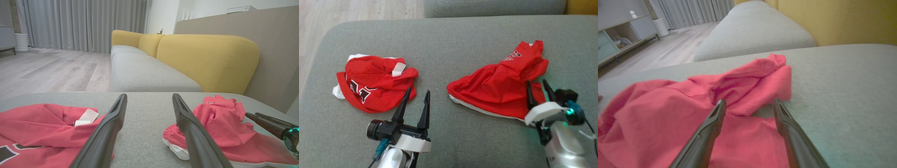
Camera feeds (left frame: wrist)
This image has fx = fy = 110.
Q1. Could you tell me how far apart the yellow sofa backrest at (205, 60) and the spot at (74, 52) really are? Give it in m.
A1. 3.200

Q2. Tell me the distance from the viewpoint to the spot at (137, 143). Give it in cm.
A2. 21.7

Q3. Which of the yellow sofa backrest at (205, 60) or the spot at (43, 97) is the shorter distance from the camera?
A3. spot at (43, 97)

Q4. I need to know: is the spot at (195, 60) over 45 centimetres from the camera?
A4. yes

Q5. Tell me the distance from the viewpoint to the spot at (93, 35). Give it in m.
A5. 3.128

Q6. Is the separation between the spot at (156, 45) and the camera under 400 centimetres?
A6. yes

